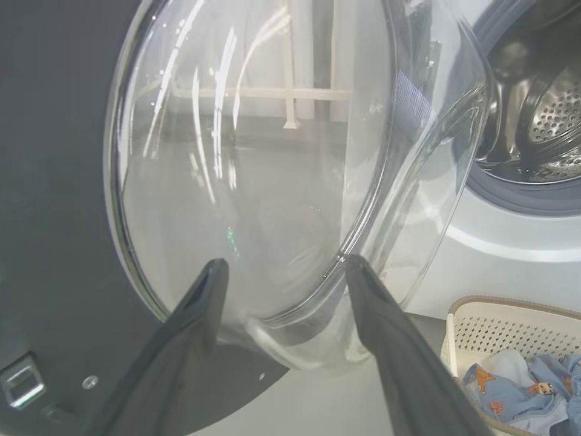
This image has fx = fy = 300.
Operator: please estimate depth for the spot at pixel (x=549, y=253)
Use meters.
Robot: around 0.457 meters
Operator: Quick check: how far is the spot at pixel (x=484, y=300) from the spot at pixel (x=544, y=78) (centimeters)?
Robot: around 45.7 centimeters
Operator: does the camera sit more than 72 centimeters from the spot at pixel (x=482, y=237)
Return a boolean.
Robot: false
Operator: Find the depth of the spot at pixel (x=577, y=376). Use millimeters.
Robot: around 412 millimeters
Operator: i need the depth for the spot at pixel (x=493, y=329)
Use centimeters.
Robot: around 52.9 centimeters
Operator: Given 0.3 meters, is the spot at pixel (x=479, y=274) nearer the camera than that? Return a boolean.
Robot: false
